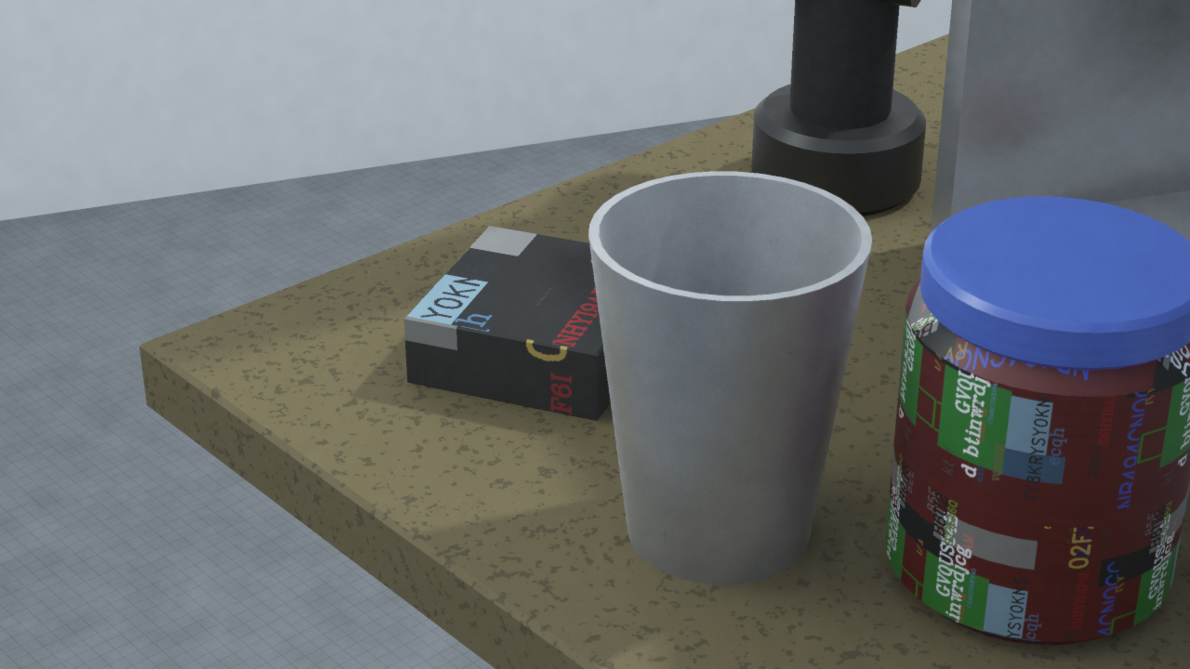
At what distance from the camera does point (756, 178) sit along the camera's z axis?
25.28 inches

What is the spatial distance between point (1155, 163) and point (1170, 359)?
279 mm

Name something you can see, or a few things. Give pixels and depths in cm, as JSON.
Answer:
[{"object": "cup", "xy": [725, 363], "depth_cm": 58.7}, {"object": "jar", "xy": [1043, 420], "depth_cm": 56.8}]

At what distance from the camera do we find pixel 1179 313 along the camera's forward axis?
0.564 metres

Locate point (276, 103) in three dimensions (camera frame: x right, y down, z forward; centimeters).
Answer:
(-46.1, -33.4, 297.9)

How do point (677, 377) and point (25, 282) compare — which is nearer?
point (677, 377)

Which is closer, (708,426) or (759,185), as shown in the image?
(708,426)

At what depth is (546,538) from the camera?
659 mm

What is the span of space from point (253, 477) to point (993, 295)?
0.951 ft

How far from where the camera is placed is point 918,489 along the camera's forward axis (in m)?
0.607

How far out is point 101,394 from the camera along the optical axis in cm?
251.9

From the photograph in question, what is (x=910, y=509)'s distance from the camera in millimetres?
614

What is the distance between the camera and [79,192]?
2.944 meters

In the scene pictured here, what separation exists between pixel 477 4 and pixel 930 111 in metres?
2.118

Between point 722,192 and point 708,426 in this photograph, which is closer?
point 708,426

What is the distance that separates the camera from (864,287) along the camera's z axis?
0.804m

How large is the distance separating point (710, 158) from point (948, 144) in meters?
0.133

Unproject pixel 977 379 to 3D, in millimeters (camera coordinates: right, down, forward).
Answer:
(106, 13, 572)
